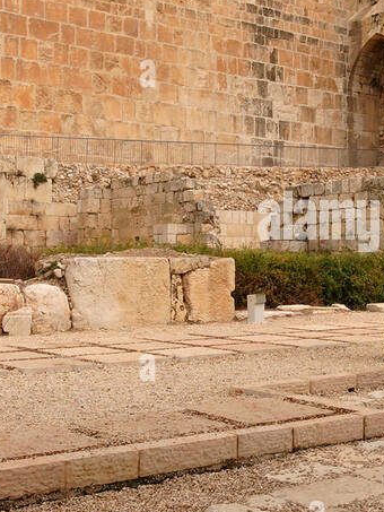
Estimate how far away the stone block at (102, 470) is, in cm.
368.2
